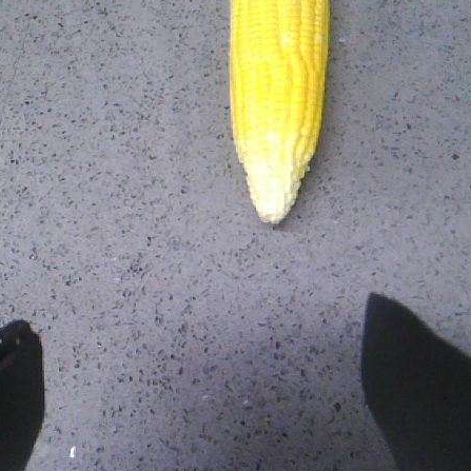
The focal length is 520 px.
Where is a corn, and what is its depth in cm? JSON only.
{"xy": [279, 16], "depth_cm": 24.6}
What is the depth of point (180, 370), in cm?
22.0
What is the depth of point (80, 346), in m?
0.226
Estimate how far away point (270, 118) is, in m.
0.230
